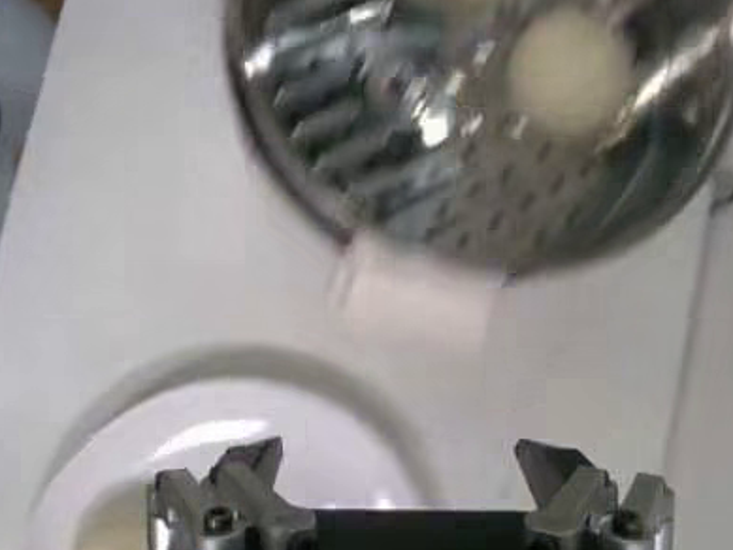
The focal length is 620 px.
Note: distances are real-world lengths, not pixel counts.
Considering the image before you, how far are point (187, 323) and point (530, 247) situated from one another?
0.274m

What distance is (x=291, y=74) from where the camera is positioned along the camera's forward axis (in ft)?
1.228

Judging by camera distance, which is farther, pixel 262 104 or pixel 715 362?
pixel 715 362

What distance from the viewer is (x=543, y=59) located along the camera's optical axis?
0.370 meters

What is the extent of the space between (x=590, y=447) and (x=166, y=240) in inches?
15.99

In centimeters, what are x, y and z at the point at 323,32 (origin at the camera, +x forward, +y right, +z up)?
(38.0, -2.6, 14.6)

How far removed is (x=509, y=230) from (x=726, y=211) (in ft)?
1.030

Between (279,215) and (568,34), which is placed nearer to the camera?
(568,34)

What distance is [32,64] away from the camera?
98.1 cm

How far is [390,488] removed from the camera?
49.2cm

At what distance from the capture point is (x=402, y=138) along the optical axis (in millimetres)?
384

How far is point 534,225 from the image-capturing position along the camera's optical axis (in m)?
0.390

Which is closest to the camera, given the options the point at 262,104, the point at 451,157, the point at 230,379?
the point at 262,104

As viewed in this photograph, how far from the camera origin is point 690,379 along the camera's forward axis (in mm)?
558

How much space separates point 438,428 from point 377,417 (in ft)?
0.175

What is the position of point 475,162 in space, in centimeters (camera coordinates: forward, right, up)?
(39.1, 6.9, 7.0)

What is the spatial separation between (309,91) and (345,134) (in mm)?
33

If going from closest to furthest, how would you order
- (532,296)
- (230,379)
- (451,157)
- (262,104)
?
(262,104), (451,157), (230,379), (532,296)

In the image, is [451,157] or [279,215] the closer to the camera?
[451,157]

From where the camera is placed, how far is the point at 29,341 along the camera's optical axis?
1.550ft

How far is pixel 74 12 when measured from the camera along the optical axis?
501 millimetres

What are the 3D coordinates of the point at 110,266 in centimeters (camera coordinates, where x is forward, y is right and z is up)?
(48.8, -20.2, 0.6)

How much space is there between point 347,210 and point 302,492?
261mm
